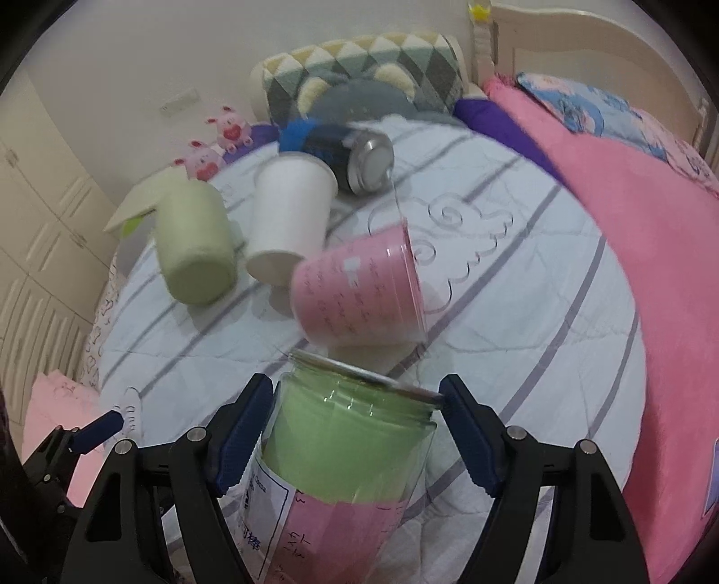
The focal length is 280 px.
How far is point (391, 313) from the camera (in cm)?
13.5
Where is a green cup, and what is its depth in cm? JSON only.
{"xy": [348, 435], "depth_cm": 8.2}
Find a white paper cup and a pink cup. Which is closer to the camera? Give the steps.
White paper cup: at (295, 187), depth ≈ 18.2 cm
Pink cup: at (358, 293), depth ≈ 13.5 cm
Comparison: 13.5 < 18.2
Closer to the camera: pink cup
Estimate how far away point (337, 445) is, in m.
0.081
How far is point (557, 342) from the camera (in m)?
0.144
